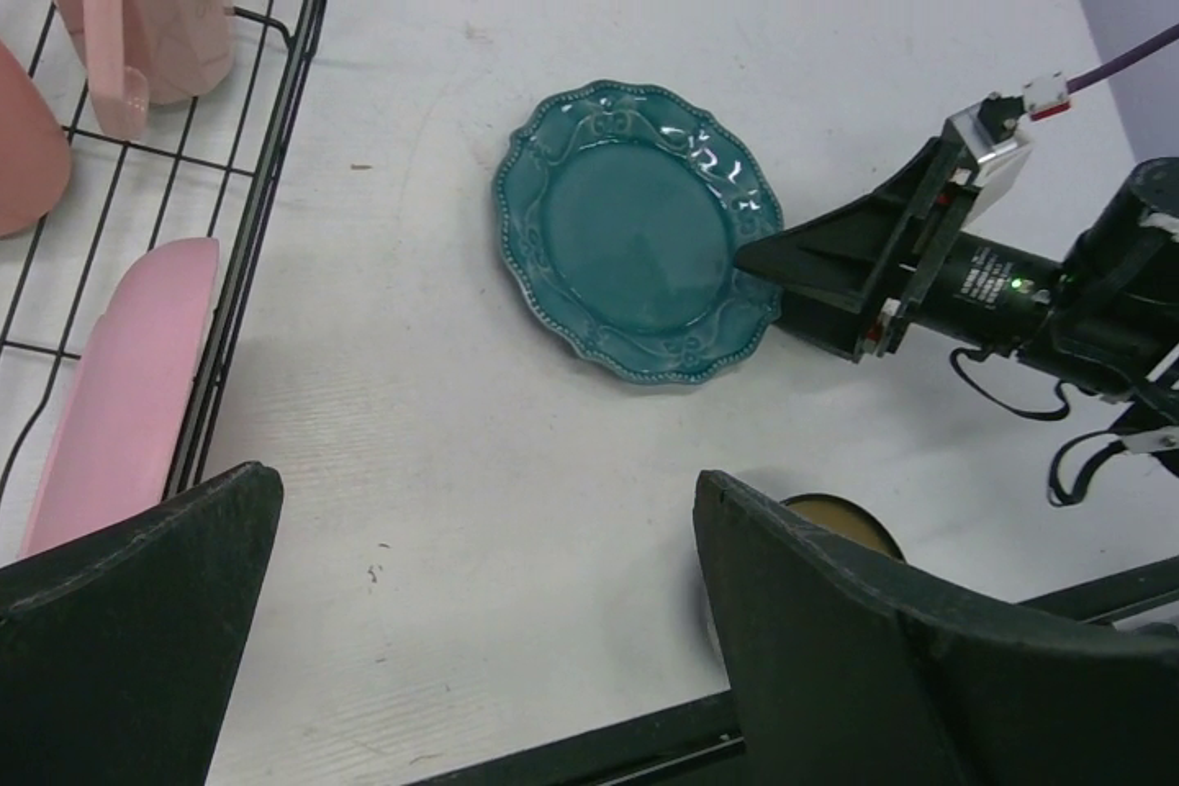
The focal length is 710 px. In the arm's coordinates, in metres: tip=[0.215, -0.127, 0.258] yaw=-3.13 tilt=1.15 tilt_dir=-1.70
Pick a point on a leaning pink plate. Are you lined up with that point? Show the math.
Leaning pink plate: pixel (130, 402)
Going straight down, the gripper lands at: (360, 539)
Offset right in the picture: about -0.082 m
Offset up in the picture: about 0.026 m
Picture right, in the arm's axes = (cos(yaw), sin(yaw)) = (cos(-3.13), sin(-3.13)) = (-1.000, -0.012)
Picture up, in the arm's axes = (-sin(yaw), cos(yaw)) = (0.012, -1.000)
Move = offset right * picture right + offset up * picture up = -0.082 * (-1.000, -0.012) + 0.026 * (0.012, -1.000) = (0.082, -0.025) m
Goal = tip + move = (0.215, -0.127) + (0.082, -0.025) = (0.297, -0.152) m
Distance to move = sqrt(0.082^2 + (-0.025)^2) = 0.086 m
Lined up (within 0.02 m)? 0.086 >= 0.02, so no
